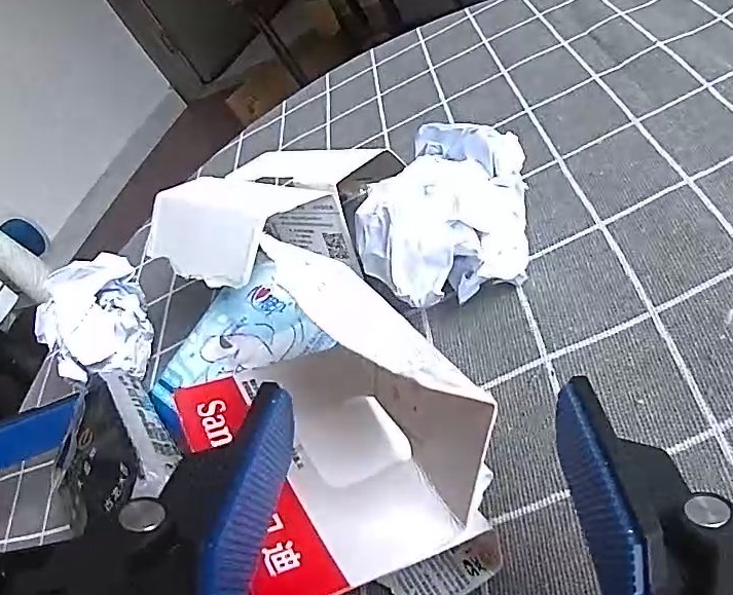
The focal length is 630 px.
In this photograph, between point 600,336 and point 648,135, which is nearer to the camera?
point 600,336

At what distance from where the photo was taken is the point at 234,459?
0.096 metres

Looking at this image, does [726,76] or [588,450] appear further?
[726,76]

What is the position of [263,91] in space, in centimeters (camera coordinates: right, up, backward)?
(-30.8, 59.4, -176.7)

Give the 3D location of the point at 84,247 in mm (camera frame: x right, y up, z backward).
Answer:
(-995, 156, -2070)

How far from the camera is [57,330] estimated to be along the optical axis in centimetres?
25.7

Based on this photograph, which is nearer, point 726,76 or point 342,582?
point 342,582

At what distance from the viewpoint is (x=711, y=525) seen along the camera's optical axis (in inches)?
2.74

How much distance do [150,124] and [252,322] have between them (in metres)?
2.366

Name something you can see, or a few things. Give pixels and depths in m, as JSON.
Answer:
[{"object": "white-and-red box", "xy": [385, 460], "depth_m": 0.135}]

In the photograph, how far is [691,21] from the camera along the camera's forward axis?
0.230m

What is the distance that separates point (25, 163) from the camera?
1.926 metres

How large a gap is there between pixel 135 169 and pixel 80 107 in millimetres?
324

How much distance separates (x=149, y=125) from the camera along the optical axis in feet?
7.610

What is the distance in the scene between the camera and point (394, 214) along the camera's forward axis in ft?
0.611

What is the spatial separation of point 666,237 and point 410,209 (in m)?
0.078

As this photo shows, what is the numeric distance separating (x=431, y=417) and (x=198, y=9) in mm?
2688

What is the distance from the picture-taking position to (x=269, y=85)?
5.789 ft
